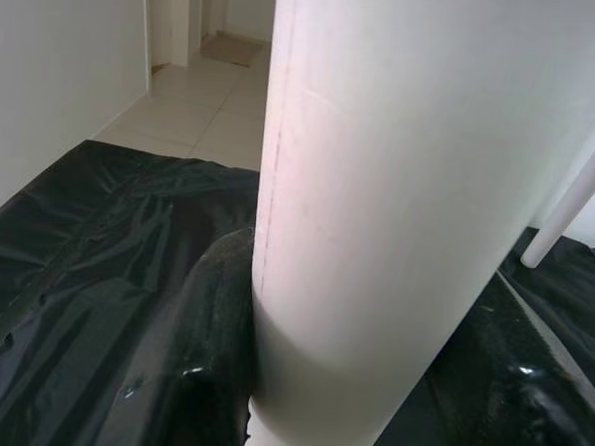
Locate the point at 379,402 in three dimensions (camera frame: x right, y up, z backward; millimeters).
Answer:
(15, -32, -72)

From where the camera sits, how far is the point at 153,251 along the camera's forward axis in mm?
437

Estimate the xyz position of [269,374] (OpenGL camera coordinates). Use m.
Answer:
(-0.005, -0.027, -0.071)

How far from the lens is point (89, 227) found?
43.7cm

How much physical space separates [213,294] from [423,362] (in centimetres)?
3.6

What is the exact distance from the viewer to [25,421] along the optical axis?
0.918ft

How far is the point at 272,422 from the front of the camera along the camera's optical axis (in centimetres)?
7.9

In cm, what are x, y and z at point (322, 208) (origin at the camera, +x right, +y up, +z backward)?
(0.3, 0.2, -5.3)

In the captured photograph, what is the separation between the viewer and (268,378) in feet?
0.235

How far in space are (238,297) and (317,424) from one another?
0.032 meters

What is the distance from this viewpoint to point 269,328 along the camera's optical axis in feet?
0.214

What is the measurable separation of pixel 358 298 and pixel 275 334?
17 mm

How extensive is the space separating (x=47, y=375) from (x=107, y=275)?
0.110 metres

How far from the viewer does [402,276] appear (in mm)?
54

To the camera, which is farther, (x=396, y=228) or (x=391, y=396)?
(x=391, y=396)

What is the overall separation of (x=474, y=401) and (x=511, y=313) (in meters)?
0.015

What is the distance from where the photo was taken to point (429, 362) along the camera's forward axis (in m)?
0.067

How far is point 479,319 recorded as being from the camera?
62 millimetres

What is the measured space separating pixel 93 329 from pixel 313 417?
331 millimetres
